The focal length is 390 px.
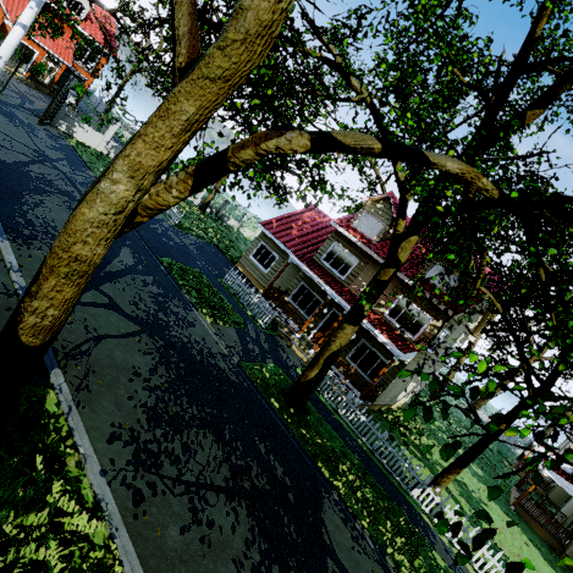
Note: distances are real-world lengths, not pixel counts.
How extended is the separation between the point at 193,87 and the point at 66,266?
2460 mm

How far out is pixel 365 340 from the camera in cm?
2032

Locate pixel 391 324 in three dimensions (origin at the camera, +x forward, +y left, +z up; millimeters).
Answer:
(19857, -5293, -1857)

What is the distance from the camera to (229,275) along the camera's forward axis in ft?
75.9

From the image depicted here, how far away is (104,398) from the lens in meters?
8.02

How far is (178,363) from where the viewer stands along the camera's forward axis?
11199mm

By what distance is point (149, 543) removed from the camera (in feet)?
20.2

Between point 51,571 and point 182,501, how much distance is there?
2621 millimetres

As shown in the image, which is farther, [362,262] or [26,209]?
[362,262]

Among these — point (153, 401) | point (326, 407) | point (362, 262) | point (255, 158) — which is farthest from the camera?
point (362, 262)

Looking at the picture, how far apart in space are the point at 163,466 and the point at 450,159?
7.34 metres

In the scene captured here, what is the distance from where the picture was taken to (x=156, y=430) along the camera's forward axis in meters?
8.32

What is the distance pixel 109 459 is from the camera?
6906mm

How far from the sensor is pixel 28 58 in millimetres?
36873

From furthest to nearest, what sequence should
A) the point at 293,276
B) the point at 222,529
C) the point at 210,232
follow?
the point at 210,232
the point at 293,276
the point at 222,529

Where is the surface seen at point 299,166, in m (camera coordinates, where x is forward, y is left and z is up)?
(8.71, -0.30, 2.72)

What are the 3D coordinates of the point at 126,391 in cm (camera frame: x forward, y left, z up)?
(866, 353, -229)

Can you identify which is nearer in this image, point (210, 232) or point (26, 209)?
point (26, 209)

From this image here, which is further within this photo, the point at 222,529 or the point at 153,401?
the point at 153,401

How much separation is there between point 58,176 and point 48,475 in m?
15.5

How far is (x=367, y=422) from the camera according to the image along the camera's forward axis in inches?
622

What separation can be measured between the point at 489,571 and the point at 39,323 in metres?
16.2

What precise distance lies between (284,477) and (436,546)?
20.7 feet
